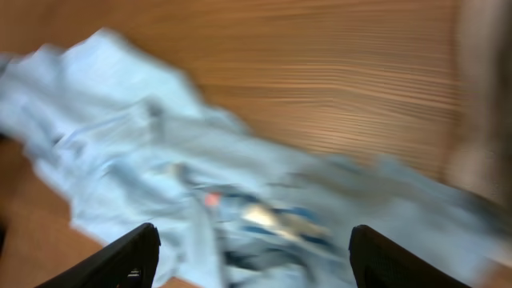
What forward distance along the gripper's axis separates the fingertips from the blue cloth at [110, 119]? 263 millimeters.
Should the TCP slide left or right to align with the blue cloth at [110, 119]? I'm going with left.
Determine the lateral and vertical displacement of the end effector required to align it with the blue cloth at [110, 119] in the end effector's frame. It's 198 millimeters left and 47 millimeters down.
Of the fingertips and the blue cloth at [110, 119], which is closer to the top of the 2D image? The blue cloth at [110, 119] is closer to the top edge than the fingertips.
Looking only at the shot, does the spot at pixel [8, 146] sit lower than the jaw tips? No.
